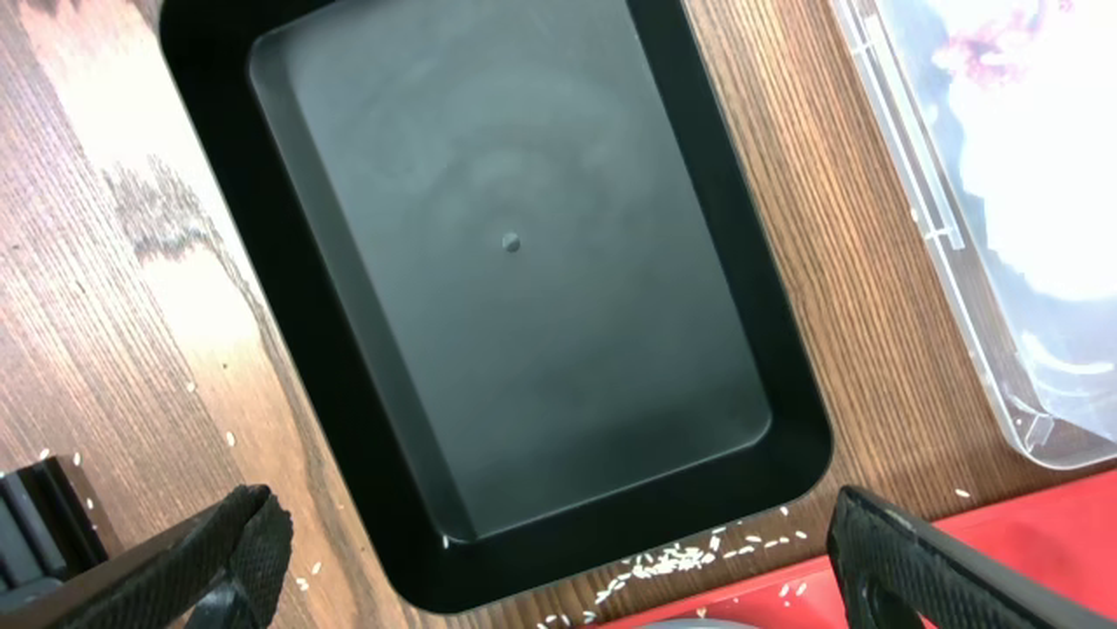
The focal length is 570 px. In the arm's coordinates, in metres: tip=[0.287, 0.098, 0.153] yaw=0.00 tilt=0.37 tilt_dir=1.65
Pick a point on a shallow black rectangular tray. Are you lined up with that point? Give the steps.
Shallow black rectangular tray: at (472, 149)
Going straight down, the gripper lands at: (569, 358)
Error right in the picture ≈ -0.045 m
Error up in the picture ≈ 0.094 m
Picture right, in the arm's axes = (cos(yaw), sin(yaw)) = (cos(0.00), sin(0.00)) = (1.000, 0.000)
Picture up, in the arm's axes = (-sin(yaw), cos(yaw)) = (0.000, 1.000)
Move = error right · picture right + error up · picture up = -0.045 · (1.000, 0.000) + 0.094 · (0.000, 1.000) = (-0.045, 0.094) m
Goal = tip + move = (0.287, 0.098) + (-0.045, 0.094) = (0.242, 0.192) m
Length of the move = √((-0.045)² + 0.094²) = 0.104 m
Lined up (within 0.02 m)? 0.104 ≥ 0.02, so no
